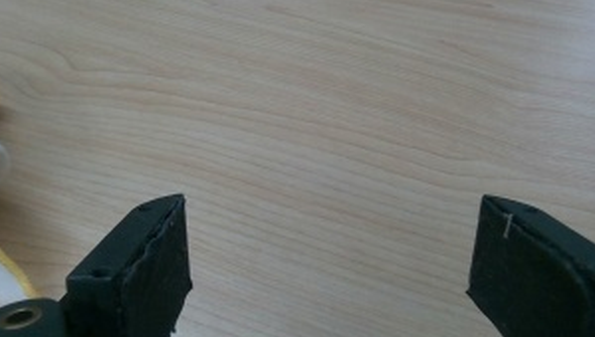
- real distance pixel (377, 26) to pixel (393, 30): 11 millimetres
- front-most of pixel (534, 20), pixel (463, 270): pixel (463, 270)
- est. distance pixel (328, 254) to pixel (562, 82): 170 millimetres
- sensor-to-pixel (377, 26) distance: 278 millimetres
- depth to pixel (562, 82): 236 millimetres
